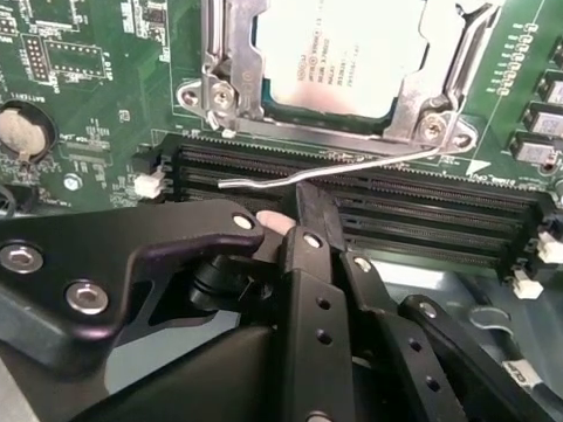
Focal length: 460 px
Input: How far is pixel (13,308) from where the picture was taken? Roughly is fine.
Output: Approximately 6 centimetres.
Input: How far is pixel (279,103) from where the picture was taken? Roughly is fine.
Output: Approximately 15 centimetres.
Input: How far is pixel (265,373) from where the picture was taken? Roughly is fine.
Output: Approximately 8 centimetres.
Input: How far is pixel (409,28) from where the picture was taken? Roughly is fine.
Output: Approximately 13 centimetres.
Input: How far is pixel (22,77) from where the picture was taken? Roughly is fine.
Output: Approximately 17 centimetres.
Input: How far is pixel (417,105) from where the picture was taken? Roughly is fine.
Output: Approximately 15 centimetres.
